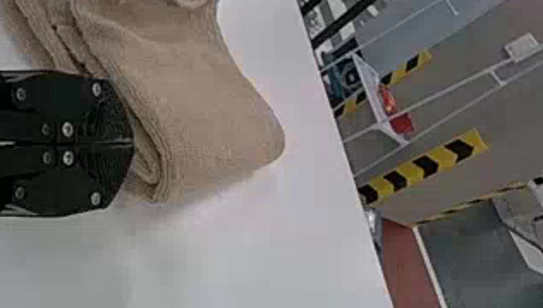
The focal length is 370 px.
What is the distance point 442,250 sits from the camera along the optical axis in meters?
3.206

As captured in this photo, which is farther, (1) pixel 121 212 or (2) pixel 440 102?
(2) pixel 440 102

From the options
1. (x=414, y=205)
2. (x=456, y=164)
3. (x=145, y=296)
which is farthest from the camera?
(x=414, y=205)

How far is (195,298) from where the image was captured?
0.253m

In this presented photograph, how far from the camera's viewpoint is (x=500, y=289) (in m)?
3.878

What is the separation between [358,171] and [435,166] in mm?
446

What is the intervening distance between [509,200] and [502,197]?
0.166 meters

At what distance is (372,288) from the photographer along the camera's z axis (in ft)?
1.377

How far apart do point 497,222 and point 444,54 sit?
165.54 inches

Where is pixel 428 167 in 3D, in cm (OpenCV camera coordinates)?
(85.7, 7.4, 207.1)

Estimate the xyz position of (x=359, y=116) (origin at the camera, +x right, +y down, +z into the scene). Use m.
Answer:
(0.576, -0.249, 2.457)

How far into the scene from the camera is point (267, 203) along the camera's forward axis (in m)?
0.358

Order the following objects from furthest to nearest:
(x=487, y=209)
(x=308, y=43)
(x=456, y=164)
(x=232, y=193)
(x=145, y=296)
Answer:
(x=487, y=209) > (x=456, y=164) > (x=308, y=43) > (x=232, y=193) > (x=145, y=296)

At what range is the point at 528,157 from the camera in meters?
2.111

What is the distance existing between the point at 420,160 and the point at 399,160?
0.115 meters

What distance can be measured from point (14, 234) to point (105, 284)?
0.184 ft

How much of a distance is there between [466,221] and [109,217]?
184.54 inches

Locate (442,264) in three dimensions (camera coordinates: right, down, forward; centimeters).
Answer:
(136.0, 87.6, 304.2)

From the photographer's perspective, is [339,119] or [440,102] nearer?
[440,102]

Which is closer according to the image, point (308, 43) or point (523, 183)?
point (308, 43)

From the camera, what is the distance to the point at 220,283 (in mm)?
273

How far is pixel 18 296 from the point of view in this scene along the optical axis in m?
0.179

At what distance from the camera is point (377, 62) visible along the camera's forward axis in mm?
2518
